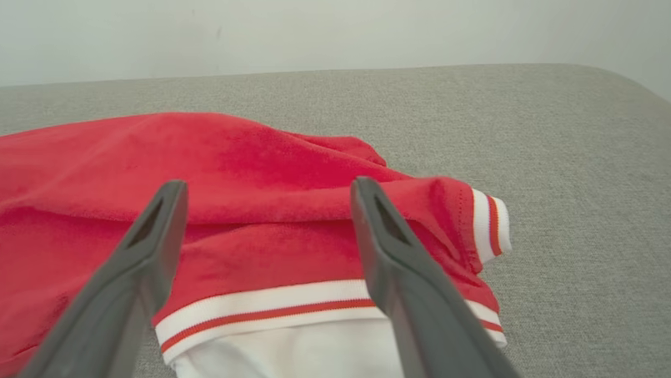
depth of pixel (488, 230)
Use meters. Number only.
0.19

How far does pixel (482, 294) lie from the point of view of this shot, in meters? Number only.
0.20

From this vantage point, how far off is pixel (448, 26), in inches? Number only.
25

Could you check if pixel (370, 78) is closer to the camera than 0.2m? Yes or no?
no

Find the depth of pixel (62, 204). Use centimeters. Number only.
21

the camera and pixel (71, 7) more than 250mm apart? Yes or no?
yes

